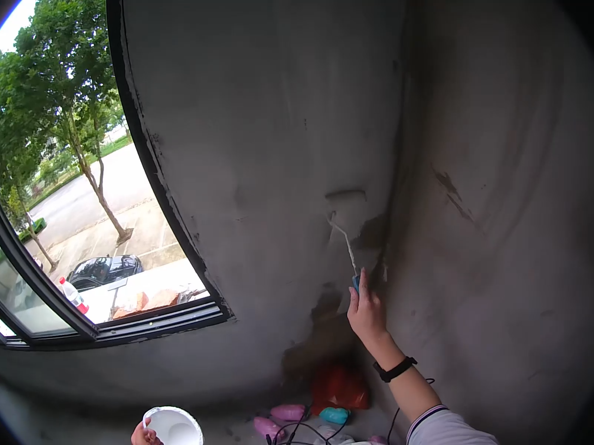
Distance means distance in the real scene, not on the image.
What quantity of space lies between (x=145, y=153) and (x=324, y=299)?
73.4 centimetres

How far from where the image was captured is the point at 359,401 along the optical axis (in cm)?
112.0

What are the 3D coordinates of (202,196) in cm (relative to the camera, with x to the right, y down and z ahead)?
(-18.1, -5.1, 40.8)

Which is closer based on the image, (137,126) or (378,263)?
(137,126)

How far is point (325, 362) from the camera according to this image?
113.5cm

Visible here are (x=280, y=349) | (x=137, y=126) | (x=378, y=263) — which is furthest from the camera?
(x=280, y=349)

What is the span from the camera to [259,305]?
0.68m

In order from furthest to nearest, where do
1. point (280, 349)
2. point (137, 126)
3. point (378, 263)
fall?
point (280, 349) → point (378, 263) → point (137, 126)

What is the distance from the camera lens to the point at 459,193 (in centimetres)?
37.5

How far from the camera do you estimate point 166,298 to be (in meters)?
0.69

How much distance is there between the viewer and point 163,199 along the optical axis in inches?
14.54

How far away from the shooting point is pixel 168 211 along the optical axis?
0.39 meters

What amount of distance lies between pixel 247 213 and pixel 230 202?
4.5 cm

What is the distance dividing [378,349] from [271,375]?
1.01 meters

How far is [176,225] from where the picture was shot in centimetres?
41.2

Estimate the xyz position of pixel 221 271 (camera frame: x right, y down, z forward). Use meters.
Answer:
(-0.187, 0.123, 0.539)

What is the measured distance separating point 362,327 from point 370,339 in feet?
0.10

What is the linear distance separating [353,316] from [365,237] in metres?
0.28

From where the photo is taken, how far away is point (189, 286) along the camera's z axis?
2.593 ft

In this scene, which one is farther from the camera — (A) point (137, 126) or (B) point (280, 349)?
(B) point (280, 349)

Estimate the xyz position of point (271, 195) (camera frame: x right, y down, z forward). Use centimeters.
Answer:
(-5.2, -5.4, 46.2)

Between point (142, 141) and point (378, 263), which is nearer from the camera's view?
point (142, 141)

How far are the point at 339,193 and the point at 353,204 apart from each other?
0.06m
